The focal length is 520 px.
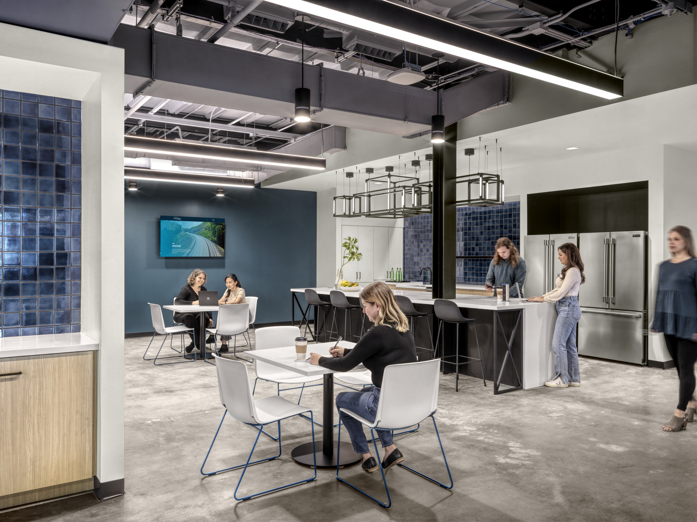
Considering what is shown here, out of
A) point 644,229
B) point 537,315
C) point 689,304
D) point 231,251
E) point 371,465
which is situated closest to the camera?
point 371,465

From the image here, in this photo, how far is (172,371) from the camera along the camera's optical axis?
6523mm

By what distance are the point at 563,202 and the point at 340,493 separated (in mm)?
7276

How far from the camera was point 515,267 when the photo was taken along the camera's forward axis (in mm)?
6172

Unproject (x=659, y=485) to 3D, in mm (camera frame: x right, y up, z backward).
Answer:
(1898, -1367, -3170)

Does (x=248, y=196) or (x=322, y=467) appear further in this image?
(x=248, y=196)

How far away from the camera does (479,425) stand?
4309 millimetres

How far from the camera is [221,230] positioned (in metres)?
10.5

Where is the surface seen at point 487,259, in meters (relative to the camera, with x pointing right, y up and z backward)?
(2.57, 0.04, -9.60)

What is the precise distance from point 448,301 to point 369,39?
109 inches

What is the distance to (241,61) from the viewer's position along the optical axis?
4832 mm

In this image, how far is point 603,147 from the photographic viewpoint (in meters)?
7.02

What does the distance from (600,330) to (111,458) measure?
635 centimetres

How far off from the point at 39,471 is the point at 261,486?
49.2 inches

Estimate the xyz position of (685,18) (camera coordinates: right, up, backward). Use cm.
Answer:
(296, 213, -457)

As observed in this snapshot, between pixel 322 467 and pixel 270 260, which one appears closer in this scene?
pixel 322 467

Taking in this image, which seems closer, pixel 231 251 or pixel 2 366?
pixel 2 366

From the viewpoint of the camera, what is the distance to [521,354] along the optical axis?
5461mm

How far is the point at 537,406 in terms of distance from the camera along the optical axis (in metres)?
4.89

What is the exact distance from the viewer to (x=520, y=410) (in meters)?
4.76

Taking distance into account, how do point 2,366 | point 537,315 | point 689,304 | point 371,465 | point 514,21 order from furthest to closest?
1. point 537,315
2. point 514,21
3. point 689,304
4. point 371,465
5. point 2,366

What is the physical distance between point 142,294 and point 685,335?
856 centimetres

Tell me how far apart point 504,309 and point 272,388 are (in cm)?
258
